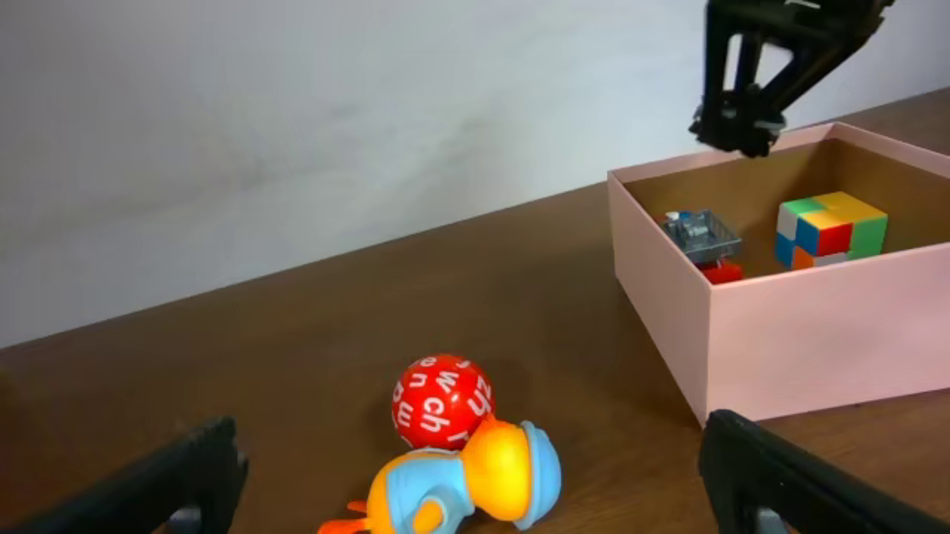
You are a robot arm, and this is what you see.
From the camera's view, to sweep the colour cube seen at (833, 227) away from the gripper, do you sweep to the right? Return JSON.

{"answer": "yes"}

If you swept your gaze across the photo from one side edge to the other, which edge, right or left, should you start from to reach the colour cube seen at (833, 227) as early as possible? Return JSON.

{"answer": "right"}

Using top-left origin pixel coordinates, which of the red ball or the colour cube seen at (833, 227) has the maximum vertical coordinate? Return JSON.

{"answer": "the red ball"}

